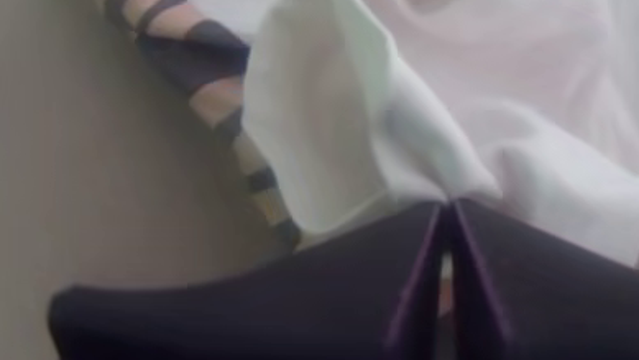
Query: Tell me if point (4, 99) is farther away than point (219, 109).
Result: Yes.
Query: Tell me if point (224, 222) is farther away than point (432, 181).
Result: Yes.
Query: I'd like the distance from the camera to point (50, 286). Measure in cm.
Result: 24.4 centimetres.
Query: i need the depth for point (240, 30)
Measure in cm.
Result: 22.1 centimetres.
